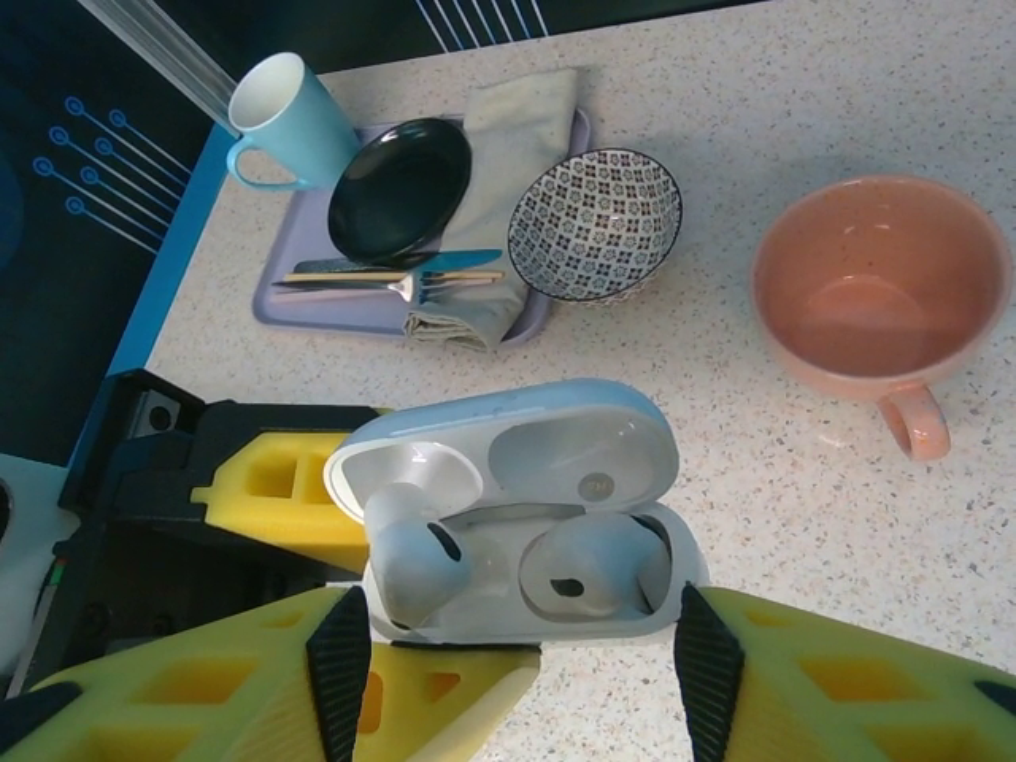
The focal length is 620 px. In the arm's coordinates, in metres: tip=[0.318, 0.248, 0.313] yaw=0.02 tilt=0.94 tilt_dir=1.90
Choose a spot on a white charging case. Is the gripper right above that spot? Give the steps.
White charging case: pixel (524, 477)
Going straight down, the gripper lands at: (558, 623)
Gap right in the picture: about -0.001 m
Gap up in the picture: about 0.023 m
Picture right, in the arm's axes = (cos(yaw), sin(yaw)) = (cos(0.02), sin(0.02)) = (1.000, 0.020)
Picture up, in the arm's axes = (-sin(yaw), cos(yaw)) = (-0.020, 1.000)
Move = gap right * picture right + gap up * picture up = -0.001 * (1.000, 0.020) + 0.023 * (-0.020, 1.000) = (-0.001, 0.023) m
Goal = tip + move = (0.318, 0.248) + (-0.001, 0.023) = (0.317, 0.271) m
Length of the move = sqrt((-0.001)^2 + 0.023^2) = 0.023 m
Lined up (within 0.02 m)? 0.023 >= 0.02, so no
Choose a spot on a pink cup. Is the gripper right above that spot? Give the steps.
Pink cup: pixel (873, 292)
Going straight down, the gripper lands at: (558, 623)
Gap right in the picture: about 0.115 m
Gap up in the picture: about 0.197 m
Picture right, in the arm's axes = (cos(yaw), sin(yaw)) = (cos(0.02), sin(0.02)) = (1.000, 0.020)
Picture up, in the arm's axes = (-sin(yaw), cos(yaw)) = (-0.020, 1.000)
Move = gap right * picture right + gap up * picture up = 0.115 * (1.000, 0.020) + 0.197 * (-0.020, 1.000) = (0.111, 0.199) m
Goal = tip + move = (0.318, 0.248) + (0.111, 0.199) = (0.429, 0.447) m
Length of the move = sqrt(0.111^2 + 0.199^2) = 0.228 m
Lined up (within 0.02 m)? 0.228 >= 0.02, so no
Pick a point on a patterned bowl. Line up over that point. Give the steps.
Patterned bowl: pixel (596, 223)
Going straight down, the gripper lands at: (558, 623)
Gap right in the picture: about -0.049 m (as if seen from straight overhead; perspective puts the point's pixel right of the landing spot)
Gap up in the picture: about 0.292 m
Picture right, in the arm's axes = (cos(yaw), sin(yaw)) = (cos(0.02), sin(0.02)) = (1.000, 0.020)
Picture up, in the arm's axes = (-sin(yaw), cos(yaw)) = (-0.020, 1.000)
Move = gap right * picture right + gap up * picture up = -0.049 * (1.000, 0.020) + 0.292 * (-0.020, 1.000) = (-0.055, 0.291) m
Goal = tip + move = (0.318, 0.248) + (-0.055, 0.291) = (0.263, 0.539) m
Length of the move = sqrt((-0.055)^2 + 0.291^2) = 0.296 m
Lined up before moving (within 0.02 m)? 0.296 >= 0.02, so no
